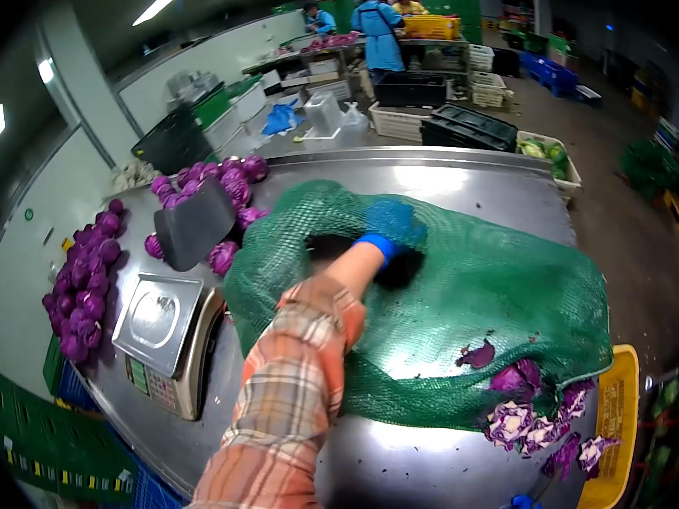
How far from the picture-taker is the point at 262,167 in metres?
0.83

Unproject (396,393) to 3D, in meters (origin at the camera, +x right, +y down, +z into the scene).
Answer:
(0.085, 0.211, 0.348)

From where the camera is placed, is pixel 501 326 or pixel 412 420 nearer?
pixel 412 420

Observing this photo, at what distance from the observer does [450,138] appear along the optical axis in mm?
1349

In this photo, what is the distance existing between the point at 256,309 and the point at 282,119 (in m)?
2.62

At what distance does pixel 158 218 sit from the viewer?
0.67 m

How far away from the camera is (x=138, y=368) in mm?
480

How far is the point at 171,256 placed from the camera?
0.60 metres

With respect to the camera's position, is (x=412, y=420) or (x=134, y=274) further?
(x=134, y=274)

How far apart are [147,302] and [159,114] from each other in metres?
1.95

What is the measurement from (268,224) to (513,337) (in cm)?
49.7

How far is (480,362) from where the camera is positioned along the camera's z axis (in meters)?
0.40

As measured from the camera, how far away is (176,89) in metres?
1.64

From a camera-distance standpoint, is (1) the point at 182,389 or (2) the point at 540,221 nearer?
(1) the point at 182,389

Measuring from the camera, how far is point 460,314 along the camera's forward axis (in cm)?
46.1

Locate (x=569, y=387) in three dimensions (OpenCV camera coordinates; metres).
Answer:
(0.419, 0.243, 0.286)

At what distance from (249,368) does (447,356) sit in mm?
353

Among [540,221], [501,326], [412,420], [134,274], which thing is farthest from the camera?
[134,274]

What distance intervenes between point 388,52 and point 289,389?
8.546ft

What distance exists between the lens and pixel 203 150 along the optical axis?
2.04 m

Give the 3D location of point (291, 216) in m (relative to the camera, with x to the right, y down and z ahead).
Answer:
(-0.076, -0.061, 0.407)

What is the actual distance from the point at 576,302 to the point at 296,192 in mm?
576

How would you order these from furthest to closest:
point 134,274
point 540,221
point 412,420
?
point 134,274
point 540,221
point 412,420
